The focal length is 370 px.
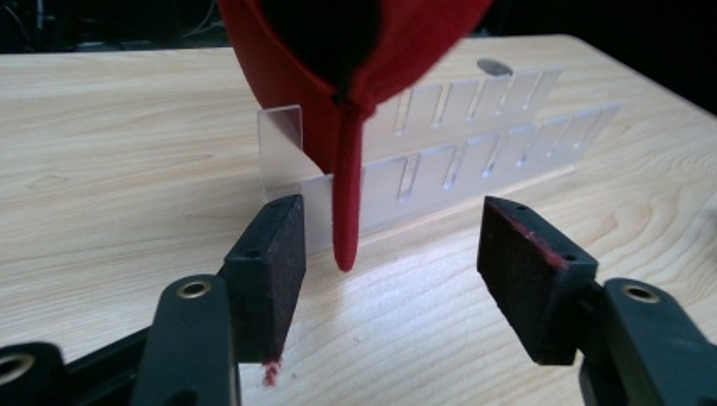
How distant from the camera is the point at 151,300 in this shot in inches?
9.00

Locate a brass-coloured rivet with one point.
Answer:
[195,288]
